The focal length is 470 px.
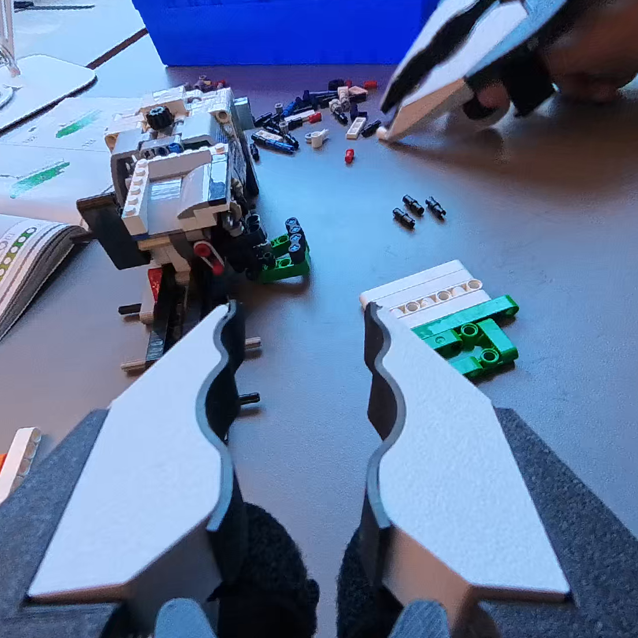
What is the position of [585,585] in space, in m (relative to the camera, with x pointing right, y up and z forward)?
(0.036, -0.037, 0.061)

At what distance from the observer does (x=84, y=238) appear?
25.7 centimetres

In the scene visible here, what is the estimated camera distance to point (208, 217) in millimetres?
215

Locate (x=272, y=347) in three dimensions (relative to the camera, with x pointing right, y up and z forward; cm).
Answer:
(-2.3, -1.6, 22.9)

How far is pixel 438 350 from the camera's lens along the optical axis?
20.6 cm

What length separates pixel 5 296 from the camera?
267 millimetres

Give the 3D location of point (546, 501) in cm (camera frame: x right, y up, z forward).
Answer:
(3.7, -3.0, 7.3)

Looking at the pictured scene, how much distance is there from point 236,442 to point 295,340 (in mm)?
59

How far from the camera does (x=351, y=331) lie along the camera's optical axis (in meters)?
0.228

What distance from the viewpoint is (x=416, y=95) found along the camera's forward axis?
311mm

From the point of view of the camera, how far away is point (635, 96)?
33.4 cm

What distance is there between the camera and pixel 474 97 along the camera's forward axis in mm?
310

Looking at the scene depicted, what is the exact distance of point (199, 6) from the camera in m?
0.441
